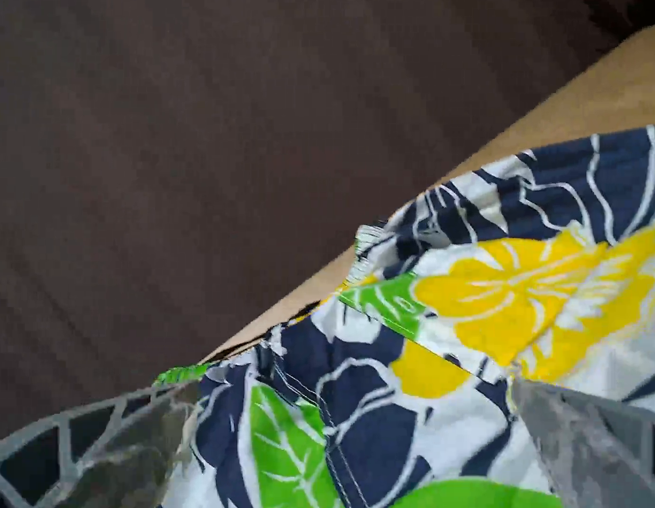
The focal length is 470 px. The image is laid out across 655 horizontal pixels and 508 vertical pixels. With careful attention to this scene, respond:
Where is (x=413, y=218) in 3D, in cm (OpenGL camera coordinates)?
(6.6, 2.8, -35.8)

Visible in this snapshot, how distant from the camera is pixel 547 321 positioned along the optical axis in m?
0.213

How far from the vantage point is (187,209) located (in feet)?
3.602

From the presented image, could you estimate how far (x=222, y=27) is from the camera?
105.3 centimetres

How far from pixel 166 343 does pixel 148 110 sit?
544mm

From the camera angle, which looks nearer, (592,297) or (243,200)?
(592,297)

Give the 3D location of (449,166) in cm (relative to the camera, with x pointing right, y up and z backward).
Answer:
(31.9, 23.2, -119.6)

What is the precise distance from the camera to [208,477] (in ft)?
0.866

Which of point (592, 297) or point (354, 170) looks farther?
point (354, 170)

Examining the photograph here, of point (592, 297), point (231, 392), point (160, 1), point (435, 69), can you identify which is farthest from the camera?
point (435, 69)

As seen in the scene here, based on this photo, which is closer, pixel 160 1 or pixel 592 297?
pixel 592 297

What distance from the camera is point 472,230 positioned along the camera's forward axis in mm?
317

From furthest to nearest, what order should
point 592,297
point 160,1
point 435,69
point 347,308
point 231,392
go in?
point 435,69, point 160,1, point 231,392, point 347,308, point 592,297

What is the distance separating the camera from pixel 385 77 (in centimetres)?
112.7

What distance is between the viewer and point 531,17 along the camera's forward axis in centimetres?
115.9

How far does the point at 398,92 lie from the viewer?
44.86 inches

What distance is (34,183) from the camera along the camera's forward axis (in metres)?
1.012

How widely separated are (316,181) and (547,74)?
701mm

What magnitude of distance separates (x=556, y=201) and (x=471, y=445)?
16.7 centimetres

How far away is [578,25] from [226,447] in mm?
1413

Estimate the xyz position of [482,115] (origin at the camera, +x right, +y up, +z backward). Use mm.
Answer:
(404, 367, -1183)

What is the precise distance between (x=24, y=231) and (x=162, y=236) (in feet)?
1.003

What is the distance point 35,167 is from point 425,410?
3.589 ft
